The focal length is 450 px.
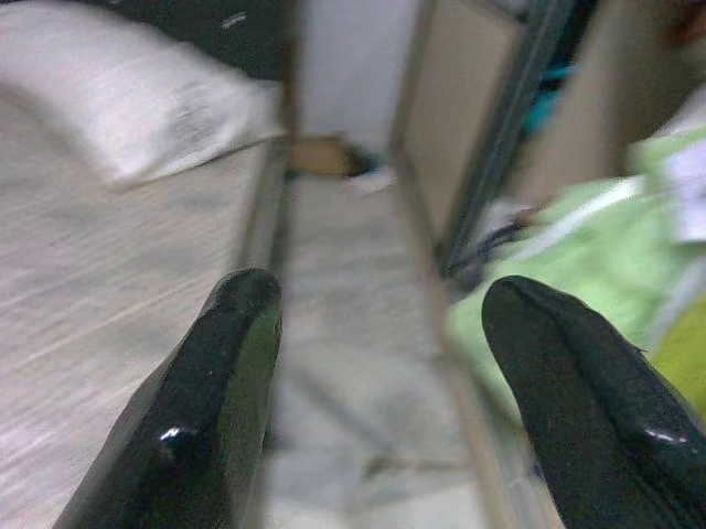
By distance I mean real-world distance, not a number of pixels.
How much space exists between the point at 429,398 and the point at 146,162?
2.460 ft

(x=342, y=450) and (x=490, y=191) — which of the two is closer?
(x=342, y=450)

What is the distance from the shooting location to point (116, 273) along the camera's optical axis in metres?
0.591

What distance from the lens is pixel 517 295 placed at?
9.1 cm

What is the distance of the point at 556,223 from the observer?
0.786 metres

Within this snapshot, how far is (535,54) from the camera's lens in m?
0.873

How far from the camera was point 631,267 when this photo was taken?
611 mm

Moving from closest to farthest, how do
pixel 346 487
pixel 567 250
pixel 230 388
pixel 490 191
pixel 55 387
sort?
pixel 230 388 < pixel 55 387 < pixel 567 250 < pixel 346 487 < pixel 490 191

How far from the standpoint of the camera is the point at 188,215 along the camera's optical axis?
0.712 metres

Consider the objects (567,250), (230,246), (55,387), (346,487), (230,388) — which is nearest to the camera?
(230,388)

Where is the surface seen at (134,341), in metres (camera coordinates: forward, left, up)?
(0.520, 0.257, -0.090)

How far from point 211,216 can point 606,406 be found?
71.8 centimetres

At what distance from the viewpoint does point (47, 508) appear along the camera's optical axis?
0.382 m

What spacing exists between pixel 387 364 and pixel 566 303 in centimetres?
101.1

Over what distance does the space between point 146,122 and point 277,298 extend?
77.6 centimetres

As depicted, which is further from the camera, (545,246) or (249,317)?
(545,246)

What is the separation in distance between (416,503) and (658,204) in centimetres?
65.7

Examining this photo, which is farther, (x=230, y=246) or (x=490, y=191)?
(x=490, y=191)

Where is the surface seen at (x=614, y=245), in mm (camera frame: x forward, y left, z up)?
(637, -371, 26)

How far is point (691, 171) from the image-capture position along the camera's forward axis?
0.561 meters

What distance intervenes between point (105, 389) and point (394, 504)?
59.1 cm

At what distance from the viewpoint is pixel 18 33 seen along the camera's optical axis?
33.35 inches

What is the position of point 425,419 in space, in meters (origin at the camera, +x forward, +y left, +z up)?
(0.971, -0.151, -0.338)
